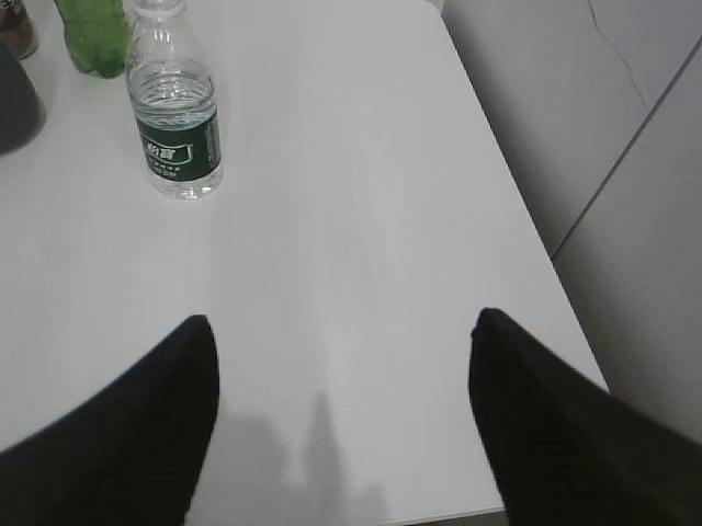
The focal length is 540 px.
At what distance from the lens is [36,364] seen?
1.159 ft

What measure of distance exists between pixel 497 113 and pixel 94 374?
477mm

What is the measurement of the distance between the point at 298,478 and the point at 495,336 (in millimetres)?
259

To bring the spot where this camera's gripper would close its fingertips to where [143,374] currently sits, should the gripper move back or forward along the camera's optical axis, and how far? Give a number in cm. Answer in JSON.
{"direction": "back", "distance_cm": 3.0}

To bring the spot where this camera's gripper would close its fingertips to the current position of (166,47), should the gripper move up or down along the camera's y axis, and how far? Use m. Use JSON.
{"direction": "up", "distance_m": 0.157}

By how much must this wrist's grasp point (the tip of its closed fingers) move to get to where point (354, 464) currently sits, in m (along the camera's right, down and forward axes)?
(0.002, 0.111, 0.212)

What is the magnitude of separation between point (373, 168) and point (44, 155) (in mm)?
283

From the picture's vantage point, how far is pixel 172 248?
1.369ft

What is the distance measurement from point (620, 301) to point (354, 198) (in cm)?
22.9

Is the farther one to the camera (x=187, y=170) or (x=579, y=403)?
(x=187, y=170)

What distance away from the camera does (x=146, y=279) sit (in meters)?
0.399

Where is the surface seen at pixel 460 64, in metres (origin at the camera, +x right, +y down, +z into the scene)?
(0.117, -0.196, 0.592)

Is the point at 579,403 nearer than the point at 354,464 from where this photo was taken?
Yes

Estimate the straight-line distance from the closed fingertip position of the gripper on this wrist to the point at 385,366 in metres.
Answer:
0.261

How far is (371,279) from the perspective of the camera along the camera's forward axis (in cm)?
41.5

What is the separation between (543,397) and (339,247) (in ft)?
1.146

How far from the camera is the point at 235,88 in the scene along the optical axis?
1.764 ft

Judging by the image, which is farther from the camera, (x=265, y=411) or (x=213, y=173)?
(x=213, y=173)

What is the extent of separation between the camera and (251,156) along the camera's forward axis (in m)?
0.484

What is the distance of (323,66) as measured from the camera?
57.2 cm

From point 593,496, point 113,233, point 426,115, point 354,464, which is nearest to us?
point 593,496

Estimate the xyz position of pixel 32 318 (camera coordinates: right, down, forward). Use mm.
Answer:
(-221, 52, 373)

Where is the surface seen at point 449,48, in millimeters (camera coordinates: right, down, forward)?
(108, -219, 610)

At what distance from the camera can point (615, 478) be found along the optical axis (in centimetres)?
6.4

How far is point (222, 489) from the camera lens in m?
0.318

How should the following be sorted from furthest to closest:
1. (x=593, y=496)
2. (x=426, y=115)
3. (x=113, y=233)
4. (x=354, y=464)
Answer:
(x=426, y=115)
(x=113, y=233)
(x=354, y=464)
(x=593, y=496)

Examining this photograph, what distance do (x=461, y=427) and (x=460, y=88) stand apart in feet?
1.182
